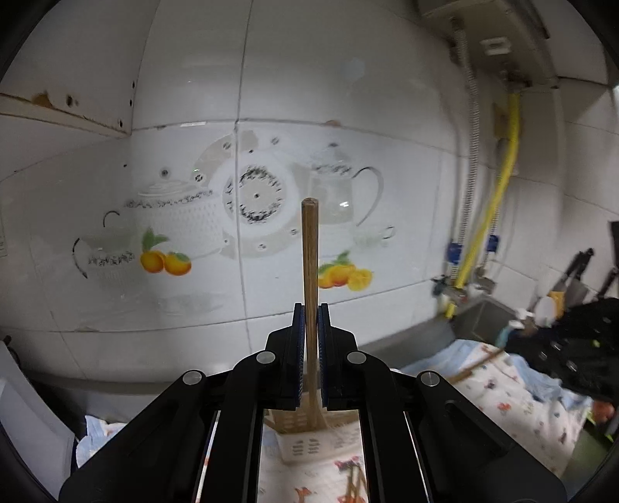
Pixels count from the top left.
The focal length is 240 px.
please estimate depth for the spot at <339, 299>
In inches, please. -> 14.2
Kindly provide the distance between the spot at <126, 267> and the spot at <162, 81>. In inches, please. -> 8.7
what's the real distance the spot at <198, 156> to the spot at <195, 325>
In inches, please. -> 8.5
What depth does the camera see the spot at <126, 267> at in inches? -> 8.8
What's farther from the viewpoint: the spot at <198, 156> or the spot at <195, 325>? -> spot at <195, 325>
How much distance lies between the spot at <339, 299> and the spot at <164, 383>, point to point in inches? -> 12.7
the depth at the spot at <164, 383> in inches? -> 11.3
Depth estimate for the spot at <162, 81>, please. In inches, please. -> 6.8
